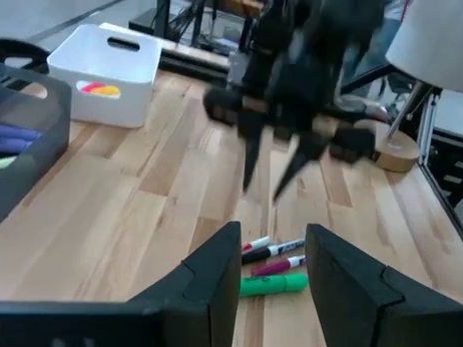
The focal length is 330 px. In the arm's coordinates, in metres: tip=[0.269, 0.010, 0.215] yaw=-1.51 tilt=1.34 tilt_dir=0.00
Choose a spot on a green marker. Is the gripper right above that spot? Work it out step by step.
Green marker: at (271, 285)
Where the gripper would land: below the image
Offset right in the image ≈ 0.059 m
Offset up in the image ≈ 0.141 m
Image right, in the arm's axes = (cos(yaw), sin(yaw)) = (cos(-1.51), sin(-1.51)) = (0.061, -0.998)
Image up, in the arm's axes = (-sin(yaw), cos(yaw)) = (0.998, 0.061)
Move = offset right × image right + offset up × image up = 0.059 × (0.061, -0.998) + 0.141 × (0.998, 0.061) = (0.144, -0.050) m
Goal = tip + move = (0.269, 0.010) + (0.144, -0.050) = (0.413, -0.040) m
Length of the move = √(0.144² + (-0.050)²) = 0.152 m
Lined up (within 0.02 m)? 0.152 ≥ 0.02, so no
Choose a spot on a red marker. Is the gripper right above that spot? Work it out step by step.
Red marker: at (280, 266)
Where the gripper would land: below the image
Offset right in the image ≈ 0.072 m
Offset up in the image ≈ 0.171 m
Image right, in the arm's axes = (cos(yaw), sin(yaw)) = (cos(-1.51), sin(-1.51)) = (0.061, -0.998)
Image up, in the arm's axes = (-sin(yaw), cos(yaw)) = (0.998, 0.061)
Move = offset right × image right + offset up × image up = 0.072 × (0.061, -0.998) + 0.171 × (0.998, 0.061) = (0.175, -0.061) m
Goal = tip + move = (0.269, 0.010) + (0.175, -0.061) = (0.444, -0.051) m
Length of the move = √(0.175² + (-0.061)²) = 0.185 m
Lined up (within 0.02 m)? 0.185 ≥ 0.02, so no
